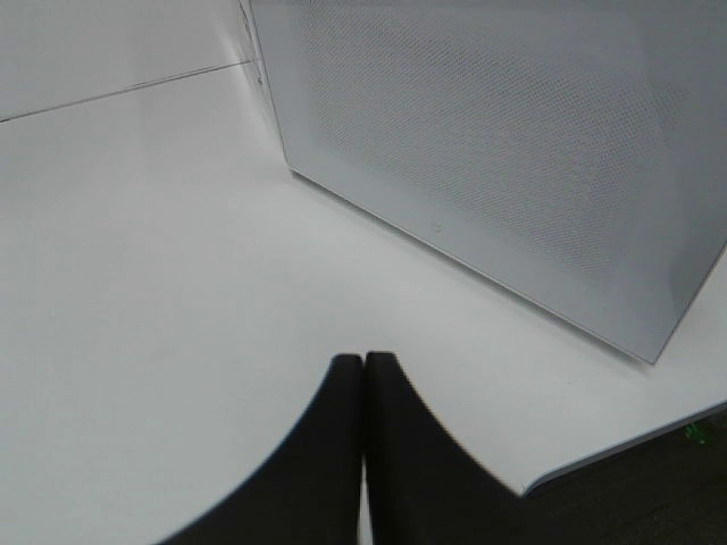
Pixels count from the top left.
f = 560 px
more distant of the perforated white panel at (511, 148) / point (35, 346): Point (35, 346)
distance camera to point (40, 296): 47.2 cm
depth of point (710, 320): 40.5 cm
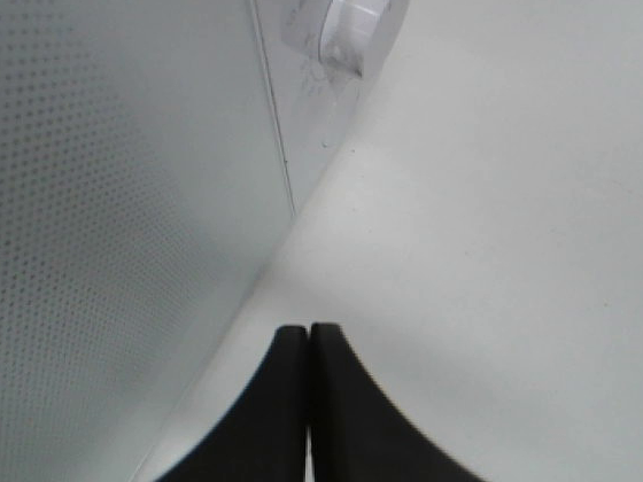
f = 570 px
more distant of point (633, 271) / point (98, 362): Point (633, 271)
distance camera to point (595, 466): 26.2 cm
depth of point (586, 218): 30.0 cm
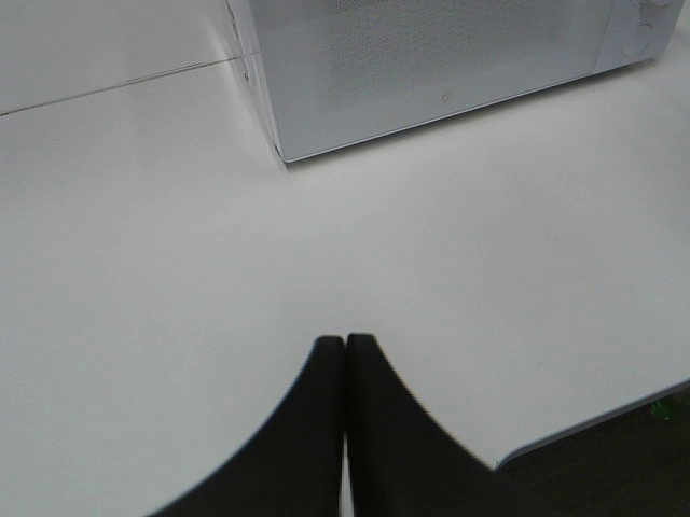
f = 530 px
more distant of point (636, 256) / point (468, 87): Point (468, 87)
distance camera to the microwave at (431, 65): 50.7 cm
depth of point (343, 420): 9.5 cm
